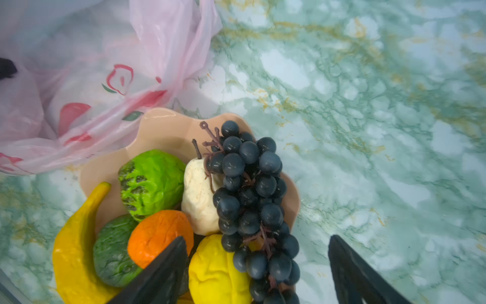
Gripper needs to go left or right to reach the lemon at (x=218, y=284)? From what I can see, left.
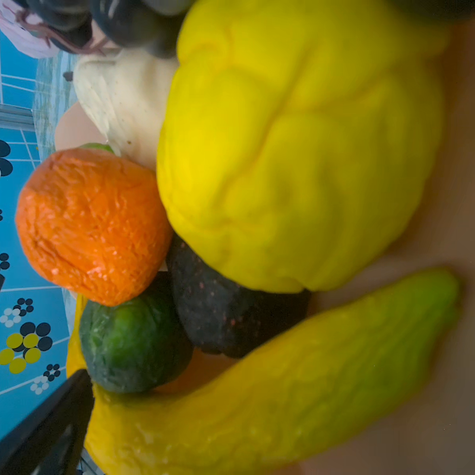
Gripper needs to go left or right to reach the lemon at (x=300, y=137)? From what I can see, right.
